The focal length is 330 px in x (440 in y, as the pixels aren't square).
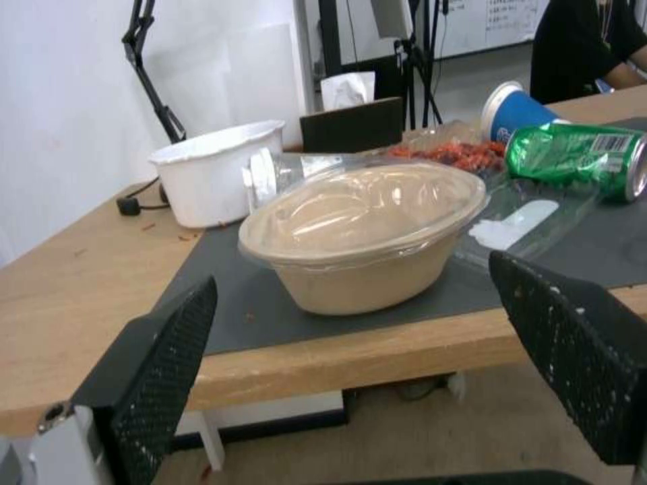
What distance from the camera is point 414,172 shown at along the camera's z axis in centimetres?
32.8

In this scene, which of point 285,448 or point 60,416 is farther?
point 285,448

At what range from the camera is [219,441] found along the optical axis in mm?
1135

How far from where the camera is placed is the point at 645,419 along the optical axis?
0.065 m

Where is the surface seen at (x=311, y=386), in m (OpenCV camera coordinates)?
(-0.008, 0.082, 0.254)

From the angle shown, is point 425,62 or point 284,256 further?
point 425,62

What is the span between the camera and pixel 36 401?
0.274m

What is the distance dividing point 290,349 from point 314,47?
35.25 inches

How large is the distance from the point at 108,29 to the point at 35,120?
26.7 centimetres

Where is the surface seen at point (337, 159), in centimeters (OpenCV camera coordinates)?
(2.0, -8.8, 44.3)

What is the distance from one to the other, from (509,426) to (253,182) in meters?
1.083

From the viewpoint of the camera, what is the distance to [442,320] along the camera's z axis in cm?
26.0

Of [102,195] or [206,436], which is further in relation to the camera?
[206,436]

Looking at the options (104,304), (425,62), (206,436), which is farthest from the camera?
(425,62)

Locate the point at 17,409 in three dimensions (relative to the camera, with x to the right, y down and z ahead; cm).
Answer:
(-25.5, 10.2, 27.0)

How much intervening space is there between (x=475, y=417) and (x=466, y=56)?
2256 millimetres

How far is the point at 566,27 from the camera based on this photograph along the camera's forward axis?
1.606 meters

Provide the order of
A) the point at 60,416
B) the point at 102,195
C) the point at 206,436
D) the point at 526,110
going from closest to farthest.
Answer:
the point at 60,416, the point at 526,110, the point at 102,195, the point at 206,436

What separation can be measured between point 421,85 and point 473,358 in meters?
2.376

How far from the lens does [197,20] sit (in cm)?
75.6

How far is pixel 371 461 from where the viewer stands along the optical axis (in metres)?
1.040

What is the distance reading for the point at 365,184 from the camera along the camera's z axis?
1.104 ft

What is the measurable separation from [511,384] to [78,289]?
4.261 feet
